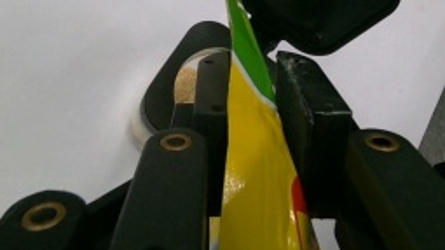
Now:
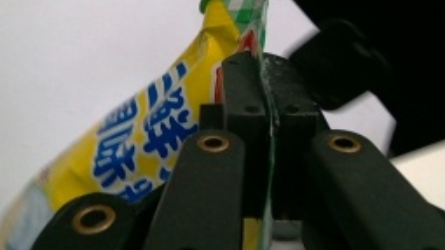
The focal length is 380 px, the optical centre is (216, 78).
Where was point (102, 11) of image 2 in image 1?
out of view
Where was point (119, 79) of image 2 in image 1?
[21, 45]
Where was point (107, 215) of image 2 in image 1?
on the gripper
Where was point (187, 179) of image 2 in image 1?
on the gripper
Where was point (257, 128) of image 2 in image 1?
on the gripper
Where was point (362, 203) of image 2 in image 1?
on the gripper
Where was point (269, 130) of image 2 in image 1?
on the gripper
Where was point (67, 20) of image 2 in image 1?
out of view
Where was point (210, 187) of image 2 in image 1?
on the gripper
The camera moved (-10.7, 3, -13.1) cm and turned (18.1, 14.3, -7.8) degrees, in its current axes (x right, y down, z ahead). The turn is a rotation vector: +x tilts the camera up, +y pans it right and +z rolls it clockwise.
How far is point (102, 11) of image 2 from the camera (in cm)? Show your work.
In image 1: out of view, so can't triangulate
Estimated depth ≈ 37.3 cm
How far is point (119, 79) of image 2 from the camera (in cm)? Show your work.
In image 1: (21, 45)
Lens distortion: small
With the camera's turn undone = (21, 45) rotated by (-18.1, -14.3, 7.8) degrees = (-124, 133)
Parallax in x = -124 − 119 = -243 px
Pixels from centre = -124 − 216 = -340 px
Depth = (focal length × move right − pixels from centre × move ahead) / parallax = (380 × (-10.7) − (-340) × (-13.1)) / (-243) = (-4066 − 4454) / (-243) = -8520 / (-243) = 35.1 cm
